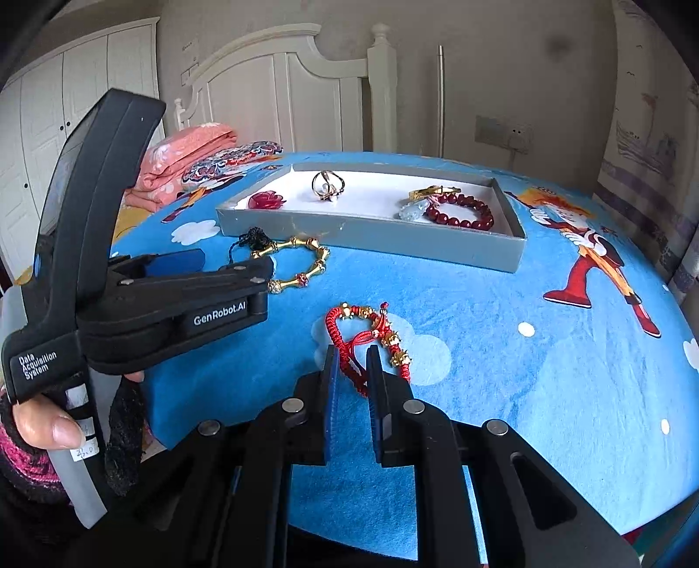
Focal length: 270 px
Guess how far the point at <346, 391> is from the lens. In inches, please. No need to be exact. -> 5
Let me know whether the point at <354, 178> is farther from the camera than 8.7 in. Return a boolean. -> true
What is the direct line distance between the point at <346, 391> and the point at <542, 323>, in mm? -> 140
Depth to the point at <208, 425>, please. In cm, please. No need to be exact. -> 6
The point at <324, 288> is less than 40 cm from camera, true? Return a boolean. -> true
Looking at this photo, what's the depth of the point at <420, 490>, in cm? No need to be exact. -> 5
